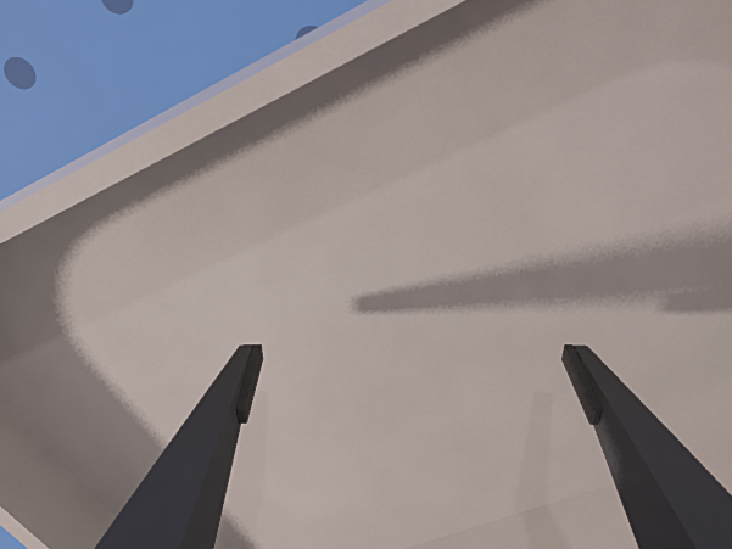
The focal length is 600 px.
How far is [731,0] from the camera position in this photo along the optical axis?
128 mm

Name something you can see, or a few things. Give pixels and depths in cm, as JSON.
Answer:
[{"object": "tray", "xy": [392, 276], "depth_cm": 16.2}]

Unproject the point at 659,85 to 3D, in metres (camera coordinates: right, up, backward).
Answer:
(0.068, 0.043, -0.137)

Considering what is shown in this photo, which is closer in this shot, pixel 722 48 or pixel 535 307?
pixel 722 48

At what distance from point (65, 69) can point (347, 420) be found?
0.125 meters

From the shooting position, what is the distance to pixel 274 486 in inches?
8.00

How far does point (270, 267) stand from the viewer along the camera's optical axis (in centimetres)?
16.1

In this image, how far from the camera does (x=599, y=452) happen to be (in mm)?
194

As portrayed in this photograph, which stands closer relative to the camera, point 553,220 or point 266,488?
point 553,220

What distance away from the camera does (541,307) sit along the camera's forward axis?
0.167m

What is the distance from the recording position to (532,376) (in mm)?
179

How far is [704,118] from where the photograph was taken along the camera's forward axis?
14.0 cm

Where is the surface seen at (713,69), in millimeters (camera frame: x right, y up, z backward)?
(79, 46, -135)

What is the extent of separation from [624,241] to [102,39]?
0.451 ft

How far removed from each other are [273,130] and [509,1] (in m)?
0.061

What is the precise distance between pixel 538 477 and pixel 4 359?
0.173 metres

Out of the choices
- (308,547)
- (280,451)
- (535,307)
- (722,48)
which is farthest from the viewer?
(308,547)

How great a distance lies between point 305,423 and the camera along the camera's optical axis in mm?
189
